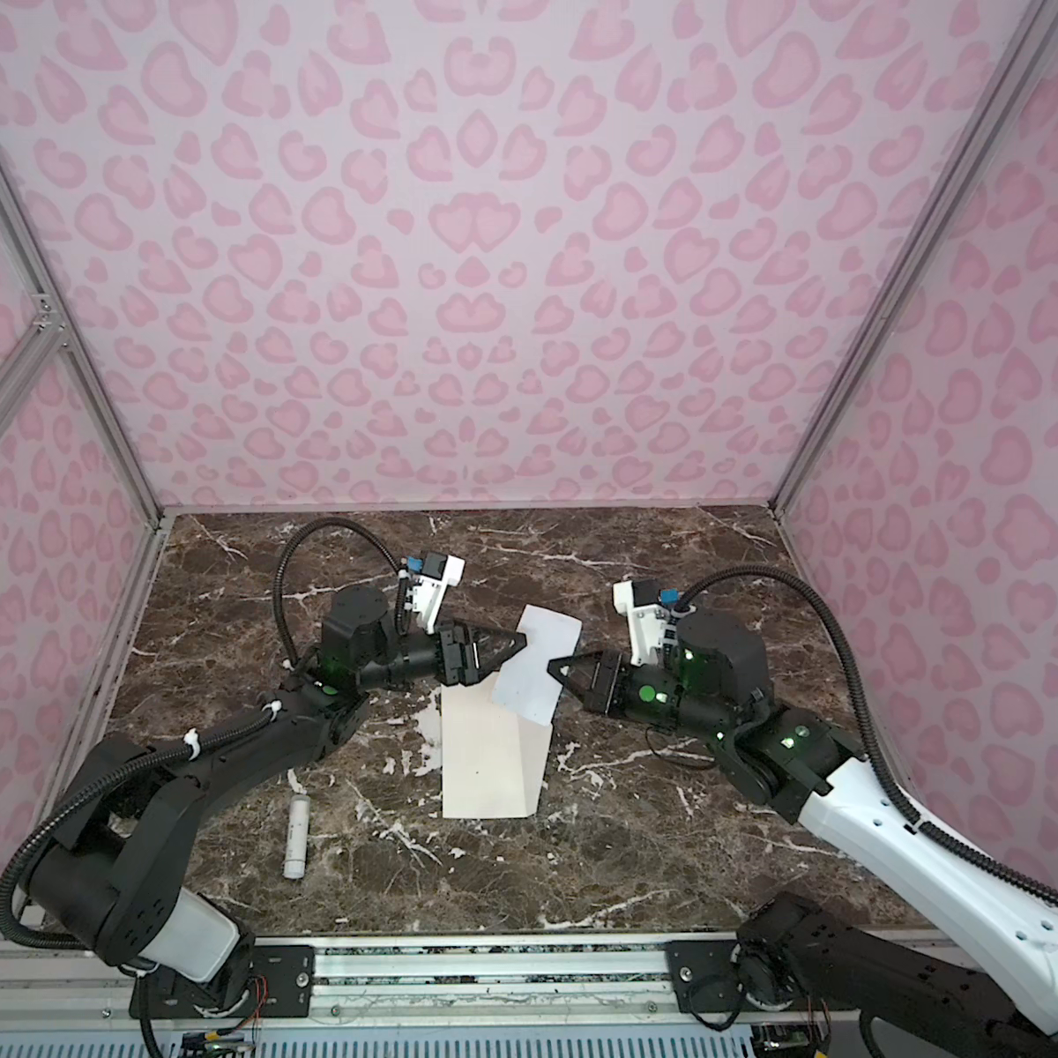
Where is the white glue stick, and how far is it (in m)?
(300, 815), 0.856 m
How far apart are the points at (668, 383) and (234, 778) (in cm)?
90.3
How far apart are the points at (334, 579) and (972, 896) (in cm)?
89.2
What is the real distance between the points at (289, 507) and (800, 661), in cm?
91.4
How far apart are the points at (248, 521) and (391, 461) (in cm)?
29.0
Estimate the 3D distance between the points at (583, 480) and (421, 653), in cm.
64.7
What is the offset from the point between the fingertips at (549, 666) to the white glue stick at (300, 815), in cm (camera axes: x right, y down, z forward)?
-30.3, 21.3, 12.0
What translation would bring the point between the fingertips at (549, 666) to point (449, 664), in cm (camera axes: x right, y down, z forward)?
-11.3, -0.7, -3.4
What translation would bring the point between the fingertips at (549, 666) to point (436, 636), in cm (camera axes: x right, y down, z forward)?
-12.6, -3.6, -2.4
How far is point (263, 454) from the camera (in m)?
1.176
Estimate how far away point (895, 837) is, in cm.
47.4
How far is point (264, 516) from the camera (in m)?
1.236
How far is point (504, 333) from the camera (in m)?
1.014
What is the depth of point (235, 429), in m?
1.138
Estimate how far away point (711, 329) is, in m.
1.006
